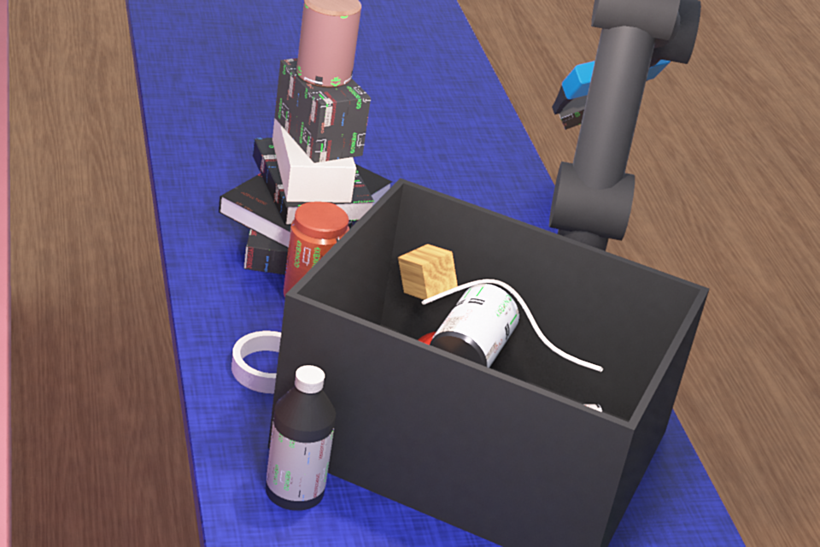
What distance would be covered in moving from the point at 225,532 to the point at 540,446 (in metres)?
0.354

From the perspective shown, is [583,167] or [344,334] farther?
[583,167]

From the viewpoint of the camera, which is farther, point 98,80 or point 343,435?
point 98,80

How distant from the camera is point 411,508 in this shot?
1.725 metres

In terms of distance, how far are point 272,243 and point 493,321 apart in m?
0.397

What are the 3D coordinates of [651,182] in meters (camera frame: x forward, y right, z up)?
(4.177, 0.659, 0.249)

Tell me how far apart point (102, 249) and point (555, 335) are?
1.894 m

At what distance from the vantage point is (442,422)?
1.645 m

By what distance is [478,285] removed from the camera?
72.49 inches

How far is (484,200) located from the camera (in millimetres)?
2297

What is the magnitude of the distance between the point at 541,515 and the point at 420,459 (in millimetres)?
146

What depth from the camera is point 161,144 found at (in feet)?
7.544

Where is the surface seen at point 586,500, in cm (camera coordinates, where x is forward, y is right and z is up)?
(161.4, 18.6, -23.9)

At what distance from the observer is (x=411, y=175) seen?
91.59 inches

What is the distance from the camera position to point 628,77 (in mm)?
1884

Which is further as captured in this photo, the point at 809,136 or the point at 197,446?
the point at 809,136

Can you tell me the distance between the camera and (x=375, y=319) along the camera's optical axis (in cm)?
196.7
